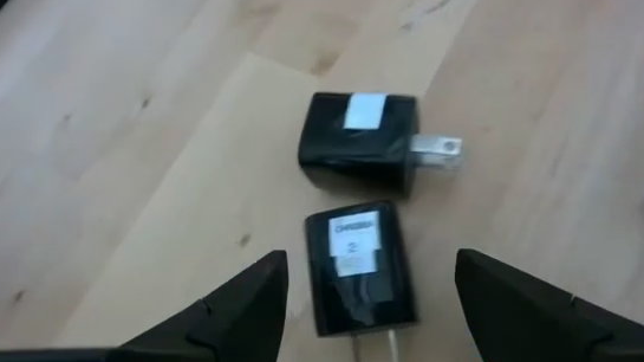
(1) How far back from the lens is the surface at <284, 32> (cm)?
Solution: 20.2 cm.
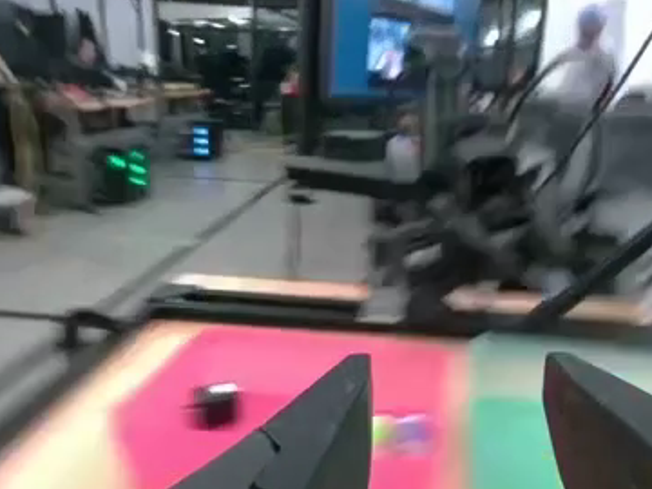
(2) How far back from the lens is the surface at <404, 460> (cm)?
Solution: 41.0 cm.
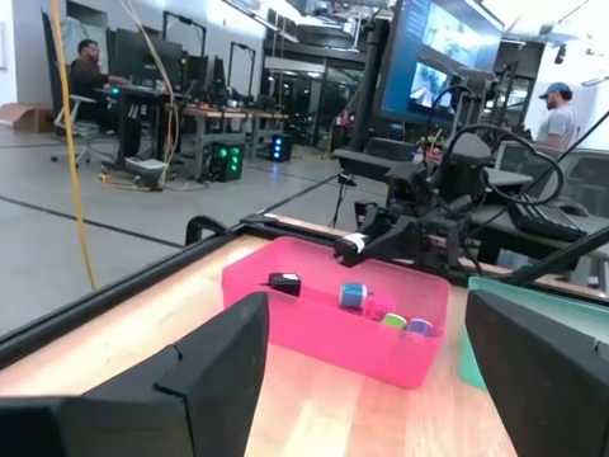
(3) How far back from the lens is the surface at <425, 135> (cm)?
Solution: 123.4 cm.
